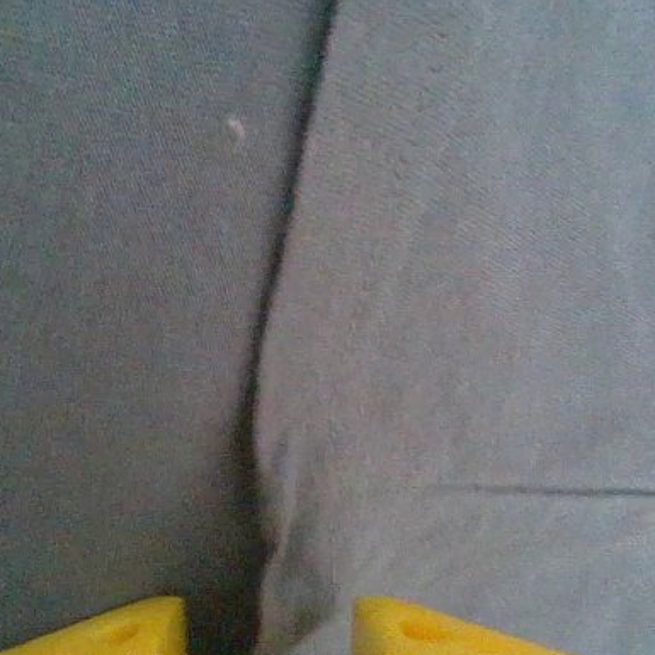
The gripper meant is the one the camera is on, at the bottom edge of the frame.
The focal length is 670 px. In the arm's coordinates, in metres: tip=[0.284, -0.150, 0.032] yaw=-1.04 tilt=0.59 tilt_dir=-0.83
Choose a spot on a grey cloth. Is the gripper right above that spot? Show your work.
Grey cloth: pixel (540, 373)
Spot straight below the gripper: (223, 585)
Offset right in the picture ~ 0.068 m
Offset up in the picture ~ 0.023 m
Picture right, in the arm's axes = (cos(yaw), sin(yaw)) = (cos(-1.04), sin(-1.04)) = (0.506, -0.862)
Picture up, in the arm's axes = (-sin(yaw), cos(yaw)) = (0.862, 0.506)
Move = offset right * picture right + offset up * picture up = 0.068 * (0.506, -0.862) + 0.023 * (0.862, 0.506) = (0.054, -0.047) m
Target = tip + move = (0.284, -0.150) + (0.054, -0.047) = (0.338, -0.197) m
Length of the move = sqrt(0.054**2 + (-0.047)**2) = 0.072 m
Lined up (within 0.02 m)? 0.072 >= 0.02, so no
